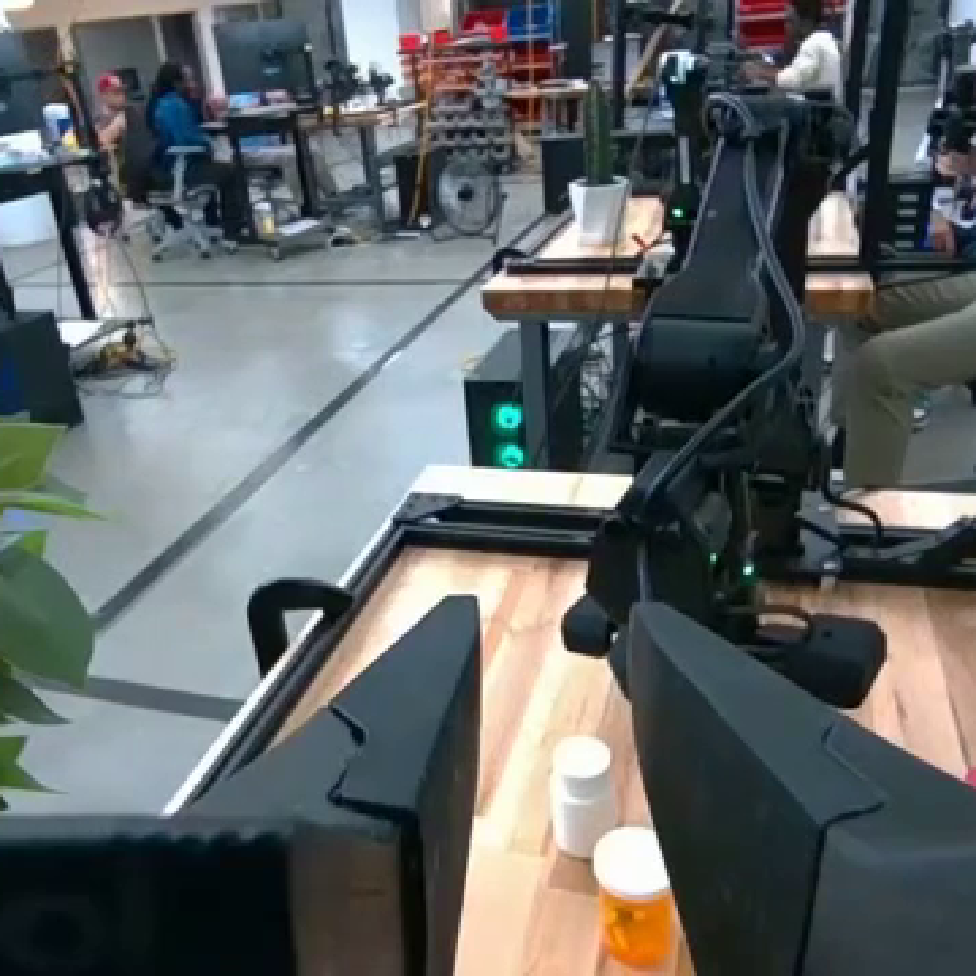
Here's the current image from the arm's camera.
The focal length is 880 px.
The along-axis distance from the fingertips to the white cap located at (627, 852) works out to 29 cm.
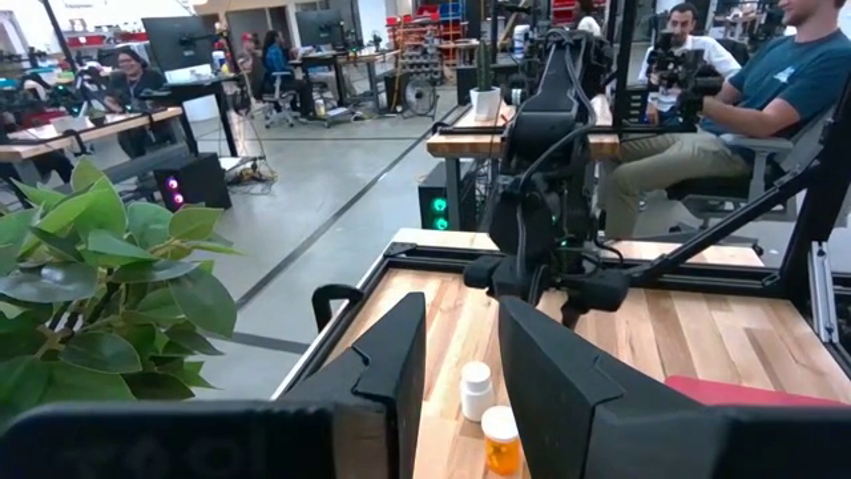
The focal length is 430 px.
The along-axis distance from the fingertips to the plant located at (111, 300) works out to 9 cm.
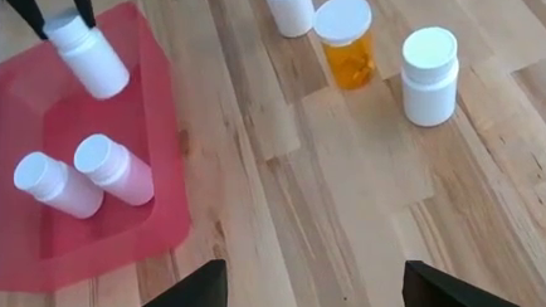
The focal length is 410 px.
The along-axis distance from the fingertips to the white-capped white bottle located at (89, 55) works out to 27 cm.
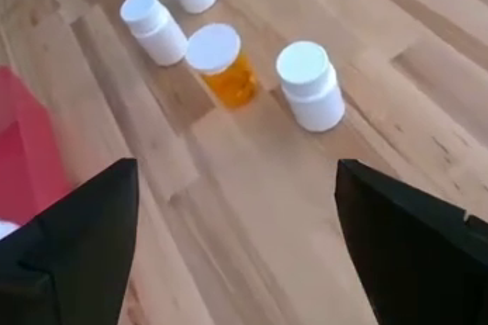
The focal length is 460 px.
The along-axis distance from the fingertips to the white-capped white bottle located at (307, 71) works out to 20 cm.
